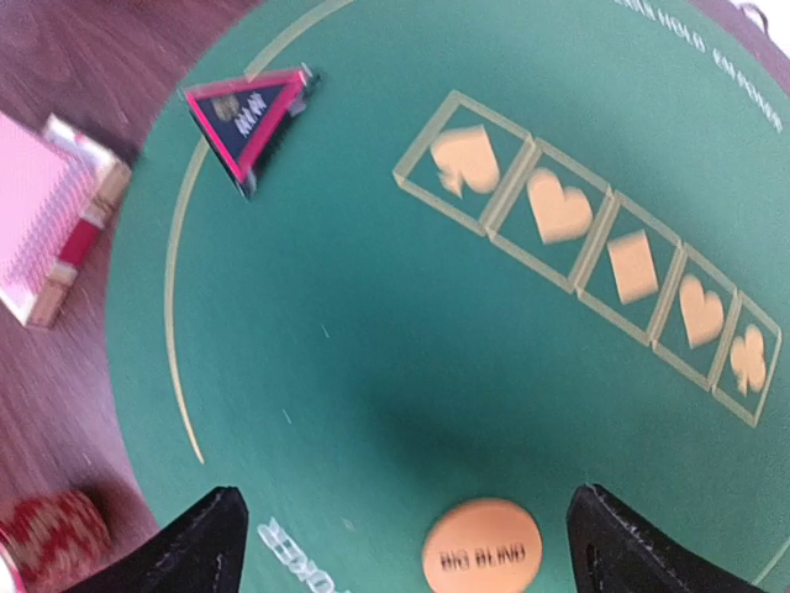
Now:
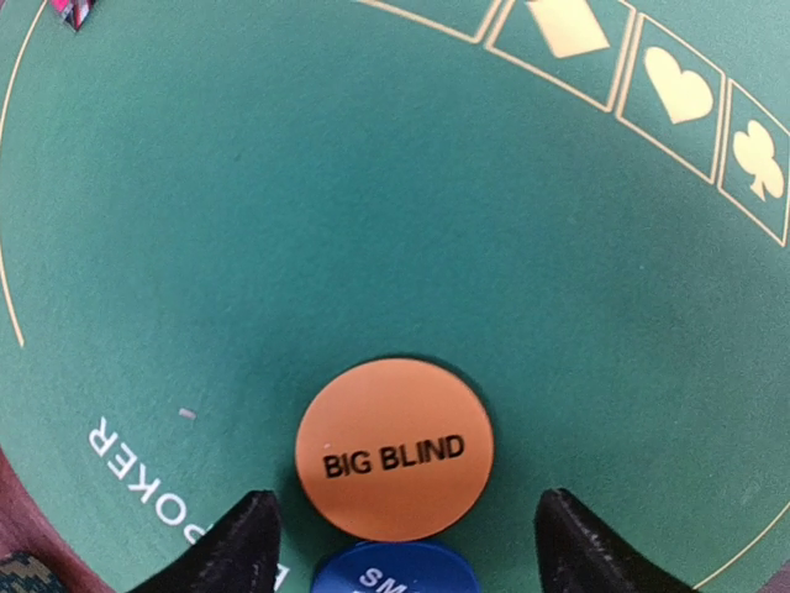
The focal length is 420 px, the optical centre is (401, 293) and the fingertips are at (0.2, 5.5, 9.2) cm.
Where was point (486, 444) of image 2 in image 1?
[539, 553]
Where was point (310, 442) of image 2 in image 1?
[432, 547]
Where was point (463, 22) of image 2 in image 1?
[566, 269]
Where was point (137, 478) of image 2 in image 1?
[300, 565]
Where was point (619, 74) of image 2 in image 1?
[660, 310]
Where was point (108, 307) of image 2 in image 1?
[292, 448]
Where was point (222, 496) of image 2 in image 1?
[366, 579]
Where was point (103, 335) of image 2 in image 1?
[285, 465]
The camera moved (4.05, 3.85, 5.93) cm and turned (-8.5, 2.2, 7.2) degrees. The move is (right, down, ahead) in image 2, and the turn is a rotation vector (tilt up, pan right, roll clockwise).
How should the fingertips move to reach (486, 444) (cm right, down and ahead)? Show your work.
Match in image 1: (539, 553)
Lens distortion: too large to triangulate
Estimated depth ≈ 10.0 cm
Right of the camera ≈ 2.2 cm
Down from the camera ≈ 3.8 cm
Offset = (right, down, depth) - fingertips = (2.2, 3.8, 10.0) - (0.2, 5.5, 9.2) = (2.0, -1.7, 0.8) cm
Is that point where the fingertips would close? maybe
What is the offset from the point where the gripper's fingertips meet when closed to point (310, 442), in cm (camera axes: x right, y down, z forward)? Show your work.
Match in image 1: (432, 547)
Lens distortion: too large to triangulate
Estimated depth ≈ 9.7 cm
Right of the camera ≈ -2.2 cm
Down from the camera ≈ 3.6 cm
Offset = (right, down, depth) - fingertips = (-2.2, 3.6, 9.7) - (0.2, 5.5, 9.2) = (-2.4, -1.9, 0.5) cm
Is that point where the fingertips would close? maybe
